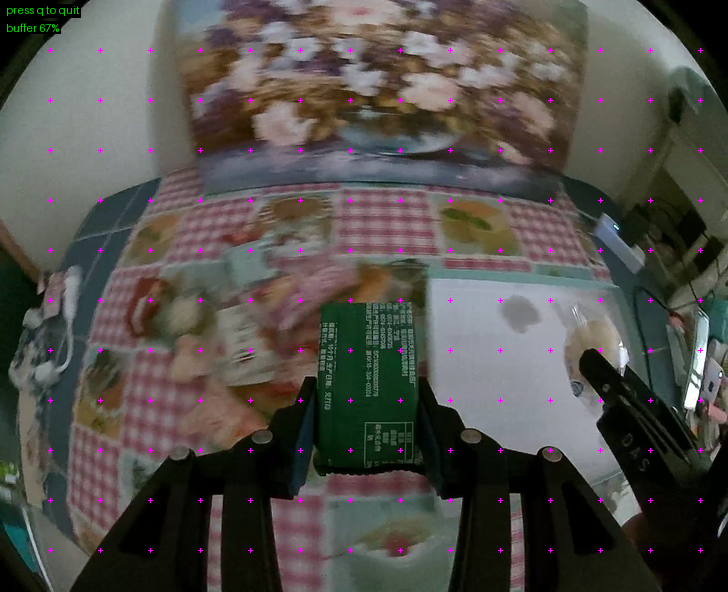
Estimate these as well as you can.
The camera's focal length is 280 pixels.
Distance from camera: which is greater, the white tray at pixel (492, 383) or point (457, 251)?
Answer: point (457, 251)
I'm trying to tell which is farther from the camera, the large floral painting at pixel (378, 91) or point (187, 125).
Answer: point (187, 125)
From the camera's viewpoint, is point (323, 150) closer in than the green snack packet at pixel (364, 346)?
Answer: no
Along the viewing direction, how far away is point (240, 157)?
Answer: roughly 0.340 metres
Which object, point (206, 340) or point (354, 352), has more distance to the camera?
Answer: point (206, 340)
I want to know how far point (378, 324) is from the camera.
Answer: roughly 0.114 metres
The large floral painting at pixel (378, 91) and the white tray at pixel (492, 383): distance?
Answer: roughly 0.367 metres
